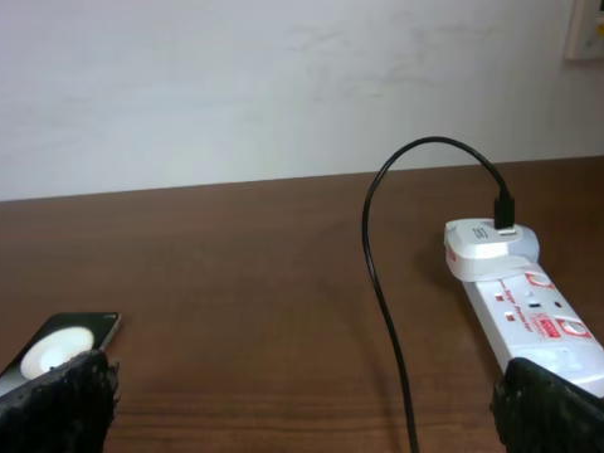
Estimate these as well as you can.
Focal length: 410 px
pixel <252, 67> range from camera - 55.6 cm
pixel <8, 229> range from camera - 57.9 cm
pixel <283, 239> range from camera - 48.0 cm
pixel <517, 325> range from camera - 29.0 cm
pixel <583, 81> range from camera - 54.3 cm
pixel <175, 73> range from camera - 56.3 cm
